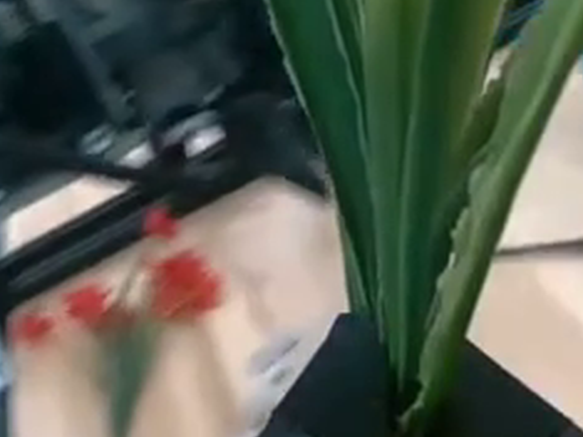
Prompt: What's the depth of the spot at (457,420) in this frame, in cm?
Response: 7.8 cm.

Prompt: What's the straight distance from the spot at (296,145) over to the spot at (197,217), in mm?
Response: 323 mm.

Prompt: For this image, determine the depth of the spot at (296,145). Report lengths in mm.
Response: 517 mm.

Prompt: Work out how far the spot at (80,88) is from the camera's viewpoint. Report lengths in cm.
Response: 299.0 cm.

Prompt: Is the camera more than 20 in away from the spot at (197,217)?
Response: Yes.

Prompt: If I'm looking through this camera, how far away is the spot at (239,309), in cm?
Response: 69.0 cm.

